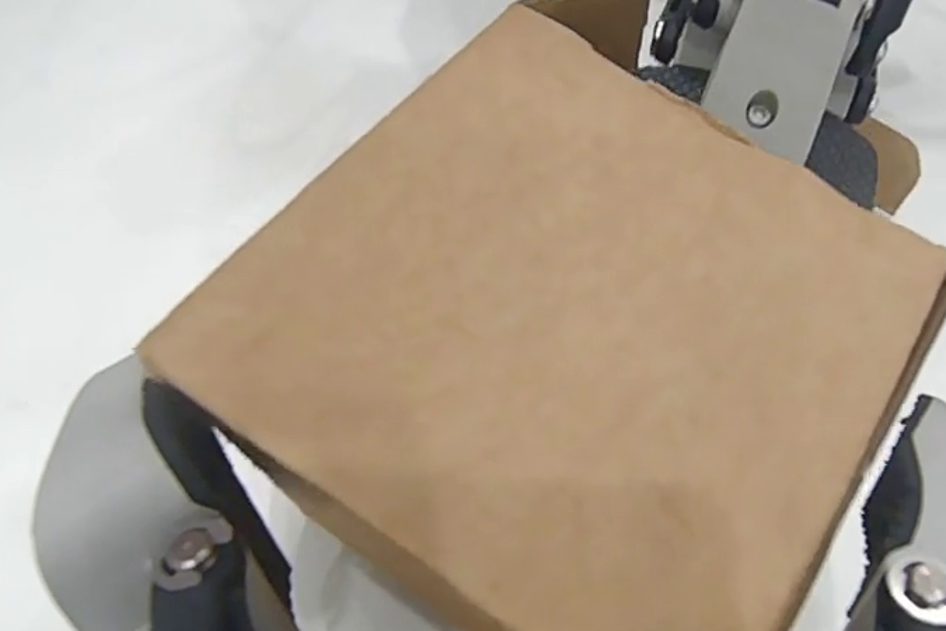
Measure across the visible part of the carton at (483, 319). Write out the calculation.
Physical size ≈ 9.2 cm
Endpoints: (287, 205), (834, 525)
Size in the image = √((834 - 287)² + (525 - 205)²) = 634 px
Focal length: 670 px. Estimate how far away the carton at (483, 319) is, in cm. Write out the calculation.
Distance = focal length · physical size / size in the image = 670 · 9.2 / 634 = 9.7 cm
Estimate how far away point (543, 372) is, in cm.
9.6
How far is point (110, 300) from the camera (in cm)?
16.5
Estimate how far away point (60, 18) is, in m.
0.205
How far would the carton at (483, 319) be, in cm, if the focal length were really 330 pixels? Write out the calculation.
Distance = focal length · physical size / size in the image = 330 · 9.2 / 634 = 4.8 cm
